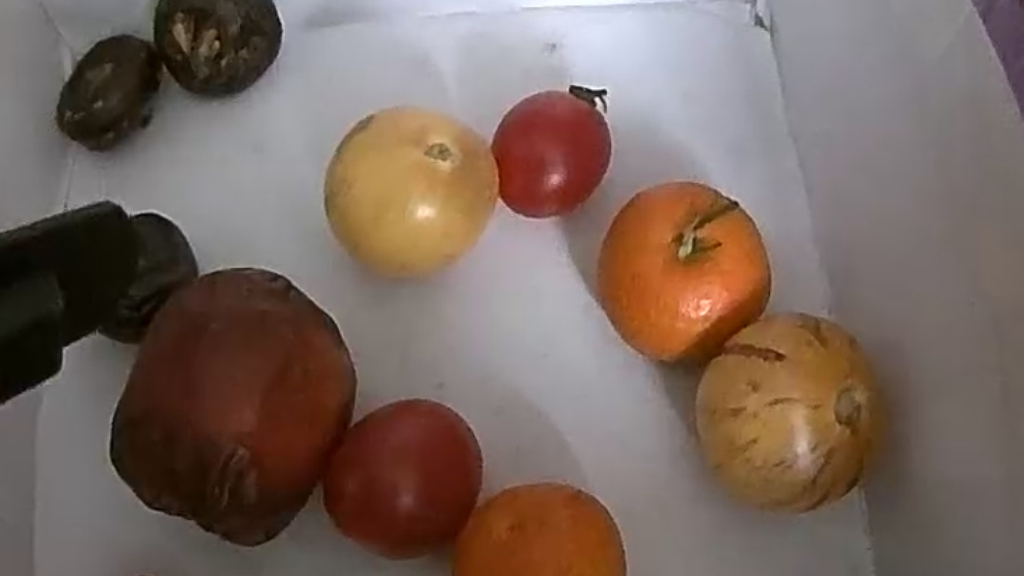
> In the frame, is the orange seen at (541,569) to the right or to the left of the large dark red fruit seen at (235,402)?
right
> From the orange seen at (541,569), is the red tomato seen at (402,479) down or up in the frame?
up
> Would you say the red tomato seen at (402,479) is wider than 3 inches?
No
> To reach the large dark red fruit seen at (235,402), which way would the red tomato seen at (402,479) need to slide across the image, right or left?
left
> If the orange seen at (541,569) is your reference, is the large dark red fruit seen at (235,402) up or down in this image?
up
